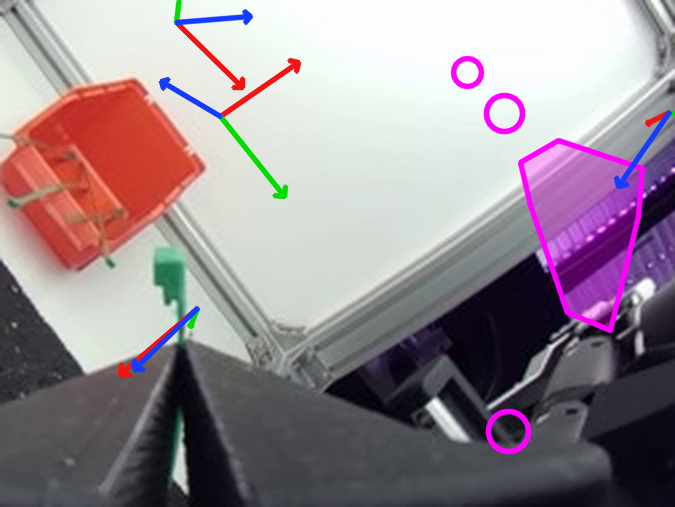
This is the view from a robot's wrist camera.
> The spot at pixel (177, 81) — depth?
Approx. 78.8cm
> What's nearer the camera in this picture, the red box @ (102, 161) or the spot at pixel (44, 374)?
The spot at pixel (44, 374)
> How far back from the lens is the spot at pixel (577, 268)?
Approx. 257.9cm
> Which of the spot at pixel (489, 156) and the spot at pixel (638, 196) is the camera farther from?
The spot at pixel (638, 196)
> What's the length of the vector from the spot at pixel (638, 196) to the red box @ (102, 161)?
Approx. 263.9cm
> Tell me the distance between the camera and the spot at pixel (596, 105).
Approx. 79.2cm
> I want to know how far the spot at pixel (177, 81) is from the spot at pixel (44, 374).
Approx. 49.4cm
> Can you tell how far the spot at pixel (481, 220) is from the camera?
Approx. 81.6cm
